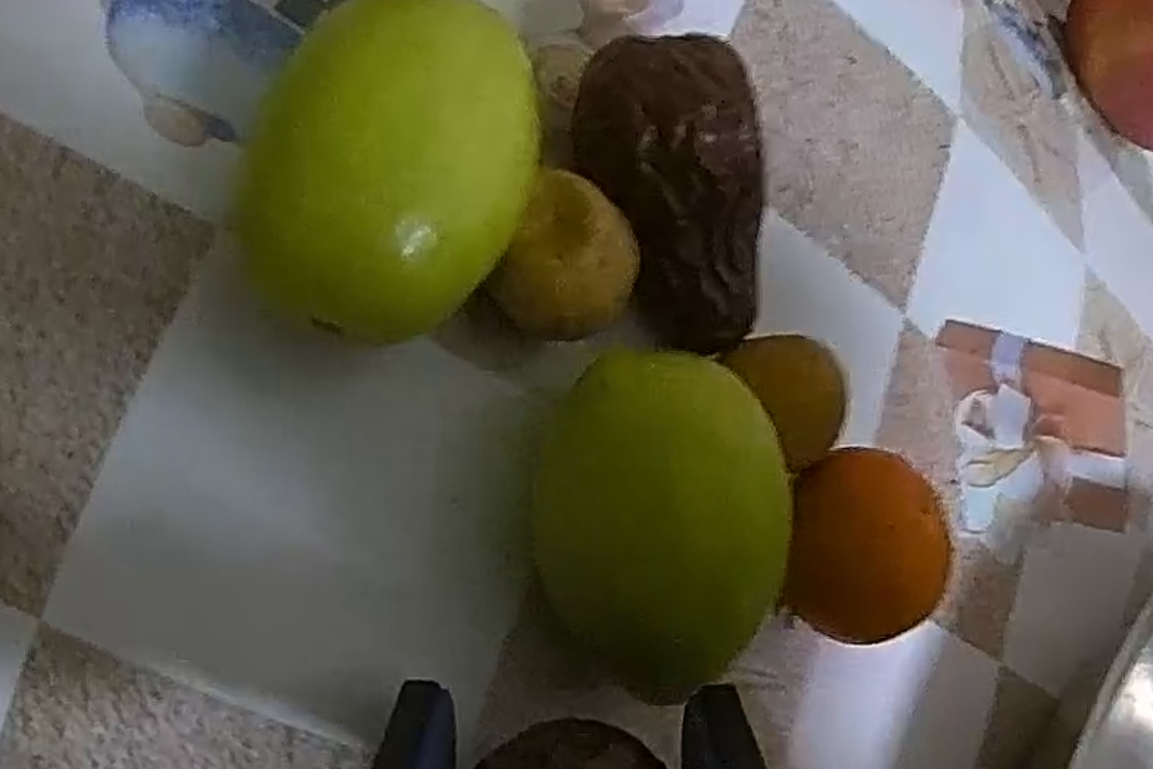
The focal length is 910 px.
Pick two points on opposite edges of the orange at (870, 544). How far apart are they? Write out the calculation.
Actual size ≈ 3.4 cm
Endpoints: (861, 642), (880, 450)
Apparent size = √((880 − 861)² + (642 − 450)²) = 193 px
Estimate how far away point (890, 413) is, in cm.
18.8
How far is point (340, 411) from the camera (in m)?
0.129
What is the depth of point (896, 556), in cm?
14.7
